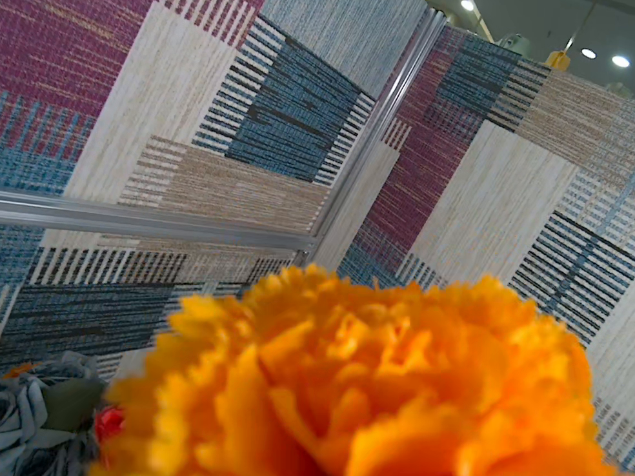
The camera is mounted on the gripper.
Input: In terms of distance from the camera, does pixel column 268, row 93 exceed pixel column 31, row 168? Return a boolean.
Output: True
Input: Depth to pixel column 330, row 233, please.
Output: Approx. 1050 mm
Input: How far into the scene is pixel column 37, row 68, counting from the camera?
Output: Approx. 498 mm
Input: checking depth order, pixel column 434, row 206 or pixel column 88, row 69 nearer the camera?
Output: Pixel column 88, row 69
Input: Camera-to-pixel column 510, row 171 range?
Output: Approx. 792 mm
